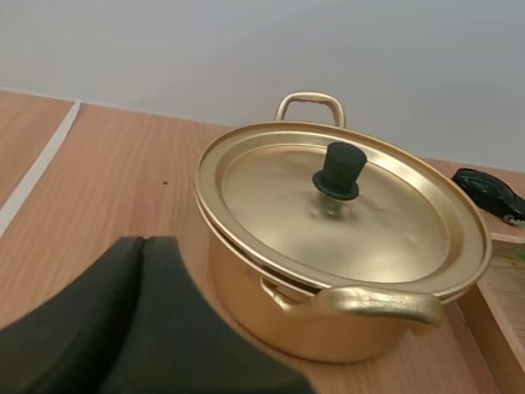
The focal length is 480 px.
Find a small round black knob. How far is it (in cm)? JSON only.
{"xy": [343, 165], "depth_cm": 27.2}
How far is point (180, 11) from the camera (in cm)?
45.0
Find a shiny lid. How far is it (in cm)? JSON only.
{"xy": [409, 233], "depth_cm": 26.4}
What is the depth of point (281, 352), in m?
0.271
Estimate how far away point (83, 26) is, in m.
0.466
